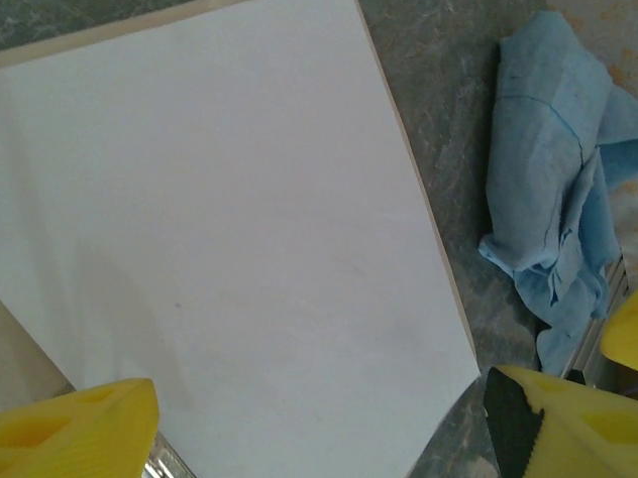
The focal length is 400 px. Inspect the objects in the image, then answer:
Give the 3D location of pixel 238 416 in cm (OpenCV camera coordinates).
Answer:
(-3.8, 8.4, 18.5)

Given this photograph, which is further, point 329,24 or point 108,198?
point 329,24

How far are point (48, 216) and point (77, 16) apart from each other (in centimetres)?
7.1

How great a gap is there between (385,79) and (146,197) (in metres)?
0.160

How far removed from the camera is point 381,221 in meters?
0.244

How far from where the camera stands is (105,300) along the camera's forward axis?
14.7 centimetres

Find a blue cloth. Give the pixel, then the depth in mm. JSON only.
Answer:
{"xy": [551, 198], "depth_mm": 290}

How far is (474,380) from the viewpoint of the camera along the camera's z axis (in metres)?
0.327

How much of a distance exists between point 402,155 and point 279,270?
4.53 inches

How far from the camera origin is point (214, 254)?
174 millimetres

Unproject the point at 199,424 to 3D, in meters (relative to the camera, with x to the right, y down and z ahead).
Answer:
(-0.053, 0.082, 0.173)

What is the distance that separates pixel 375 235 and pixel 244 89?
0.113 metres

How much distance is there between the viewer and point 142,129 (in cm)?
15.3

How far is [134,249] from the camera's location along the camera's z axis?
153mm

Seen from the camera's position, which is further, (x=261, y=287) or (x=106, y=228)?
(x=261, y=287)

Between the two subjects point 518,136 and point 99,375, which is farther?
point 518,136

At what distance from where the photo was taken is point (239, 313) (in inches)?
7.24

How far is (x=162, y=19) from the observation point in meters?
0.156
